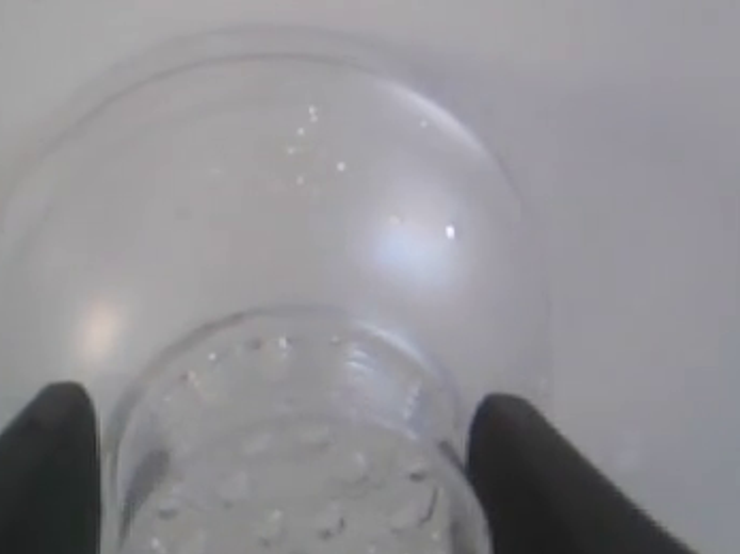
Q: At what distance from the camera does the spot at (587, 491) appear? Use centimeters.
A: 9.7
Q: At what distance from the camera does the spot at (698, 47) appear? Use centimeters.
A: 16.9
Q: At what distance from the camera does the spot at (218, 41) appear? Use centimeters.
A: 15.4
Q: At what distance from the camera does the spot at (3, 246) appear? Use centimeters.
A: 15.9
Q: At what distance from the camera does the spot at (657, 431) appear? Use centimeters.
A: 19.6
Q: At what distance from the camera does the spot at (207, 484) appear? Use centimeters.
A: 10.6
